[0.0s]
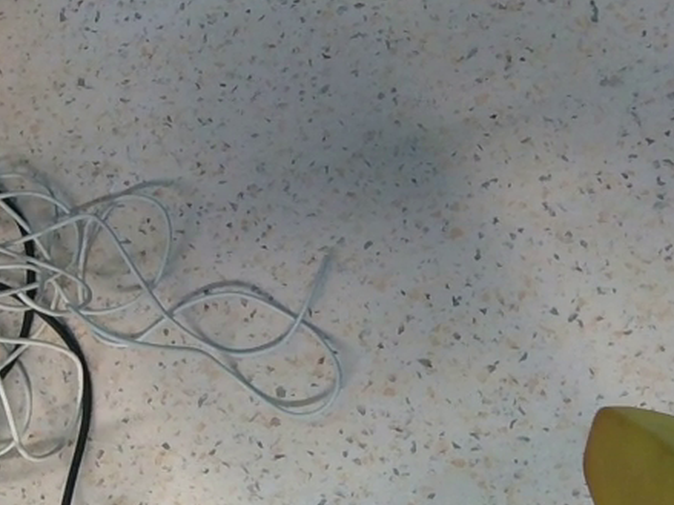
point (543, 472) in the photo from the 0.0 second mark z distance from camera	19.9 cm
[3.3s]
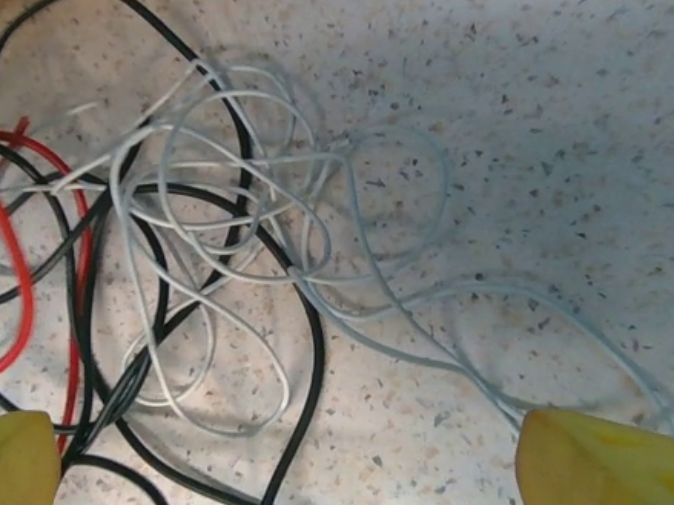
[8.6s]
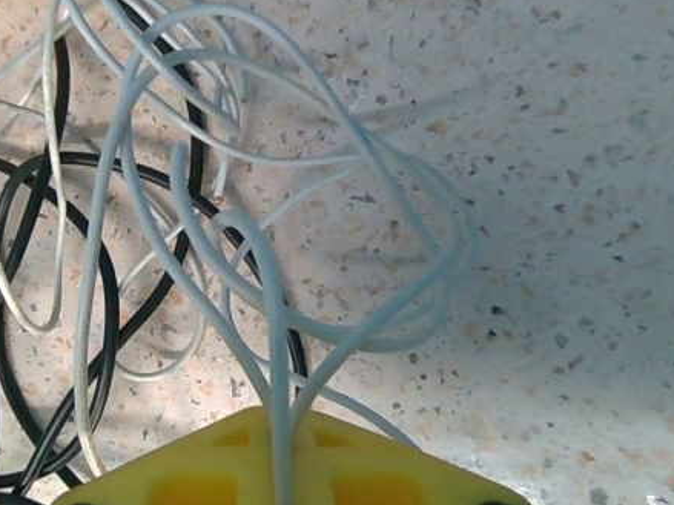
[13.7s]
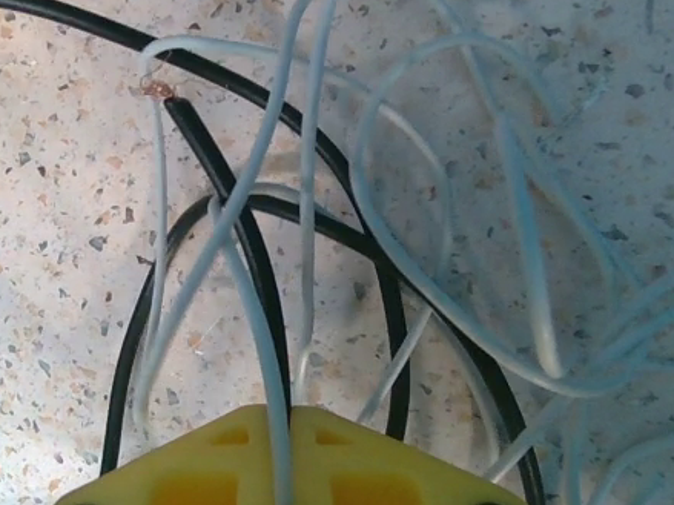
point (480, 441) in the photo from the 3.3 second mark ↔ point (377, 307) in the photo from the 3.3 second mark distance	4.3 cm
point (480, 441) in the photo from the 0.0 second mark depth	20.2 cm
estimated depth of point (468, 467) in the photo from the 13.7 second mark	11.0 cm
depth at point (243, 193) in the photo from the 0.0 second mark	21.7 cm
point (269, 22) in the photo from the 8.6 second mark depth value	13.8 cm
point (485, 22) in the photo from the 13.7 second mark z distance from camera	10.1 cm
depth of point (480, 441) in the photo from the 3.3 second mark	15.9 cm
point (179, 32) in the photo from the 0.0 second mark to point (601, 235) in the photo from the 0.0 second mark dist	16.8 cm
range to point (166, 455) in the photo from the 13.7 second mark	7.5 cm
